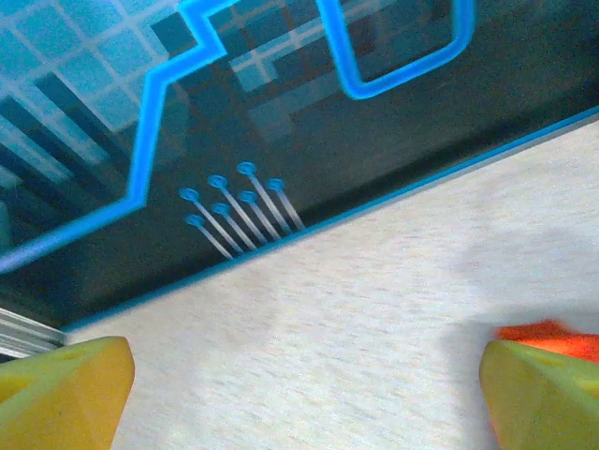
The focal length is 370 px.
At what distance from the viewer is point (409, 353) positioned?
356 mm

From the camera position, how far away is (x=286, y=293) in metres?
0.44

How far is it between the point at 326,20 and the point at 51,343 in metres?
0.58

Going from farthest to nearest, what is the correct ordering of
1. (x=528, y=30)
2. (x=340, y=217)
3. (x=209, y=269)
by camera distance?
1. (x=209, y=269)
2. (x=340, y=217)
3. (x=528, y=30)

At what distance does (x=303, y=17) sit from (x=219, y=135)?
0.14 m

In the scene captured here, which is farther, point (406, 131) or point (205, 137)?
point (406, 131)

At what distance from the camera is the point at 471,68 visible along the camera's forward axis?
37.2 cm

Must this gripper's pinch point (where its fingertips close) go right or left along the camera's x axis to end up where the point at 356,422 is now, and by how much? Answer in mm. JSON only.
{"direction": "right", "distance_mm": 52}

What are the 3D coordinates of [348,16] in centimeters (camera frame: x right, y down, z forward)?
(4.2, -17.7, 30.7)

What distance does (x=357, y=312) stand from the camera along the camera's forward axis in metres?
0.40

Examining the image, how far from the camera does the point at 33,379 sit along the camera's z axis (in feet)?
0.23

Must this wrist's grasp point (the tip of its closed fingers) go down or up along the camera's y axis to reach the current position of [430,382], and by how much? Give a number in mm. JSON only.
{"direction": "down", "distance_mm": 112}

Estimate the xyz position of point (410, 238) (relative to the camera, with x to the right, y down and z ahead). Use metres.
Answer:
(0.129, 0.016, 0.422)

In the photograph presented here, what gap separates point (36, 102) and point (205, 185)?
0.17m

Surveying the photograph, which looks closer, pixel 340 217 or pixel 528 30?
pixel 528 30

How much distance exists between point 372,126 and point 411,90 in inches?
2.07

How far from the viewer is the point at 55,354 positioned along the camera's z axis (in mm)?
80

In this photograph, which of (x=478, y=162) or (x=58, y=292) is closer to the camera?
(x=478, y=162)

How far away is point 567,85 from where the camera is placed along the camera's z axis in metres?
0.42

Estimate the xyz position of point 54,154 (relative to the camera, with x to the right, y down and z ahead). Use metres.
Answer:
(-0.231, -0.066, 0.341)

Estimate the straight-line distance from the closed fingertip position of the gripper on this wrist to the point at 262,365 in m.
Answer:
0.34

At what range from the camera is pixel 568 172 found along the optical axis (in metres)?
0.40

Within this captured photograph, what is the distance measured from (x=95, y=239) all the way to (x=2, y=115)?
0.561 ft

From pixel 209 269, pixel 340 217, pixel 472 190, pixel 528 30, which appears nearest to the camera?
pixel 528 30

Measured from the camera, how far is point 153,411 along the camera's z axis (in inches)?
16.51

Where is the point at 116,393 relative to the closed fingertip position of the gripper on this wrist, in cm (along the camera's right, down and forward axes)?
(-4.6, 0.7, -0.5)

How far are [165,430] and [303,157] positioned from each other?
341 mm
